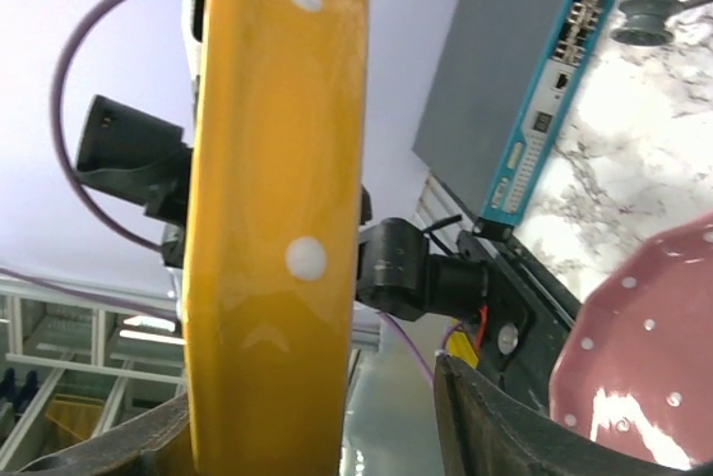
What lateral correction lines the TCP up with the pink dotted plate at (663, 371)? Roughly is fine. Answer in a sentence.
Measured sideways from the fingers, the position of the pink dotted plate at (663, 371) is 16 centimeters right.
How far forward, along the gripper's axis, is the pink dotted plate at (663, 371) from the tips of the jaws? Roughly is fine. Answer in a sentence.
In the pointing direction, the distance still to close between the jaws and the pink dotted plate at (663, 371) is 6 centimeters.
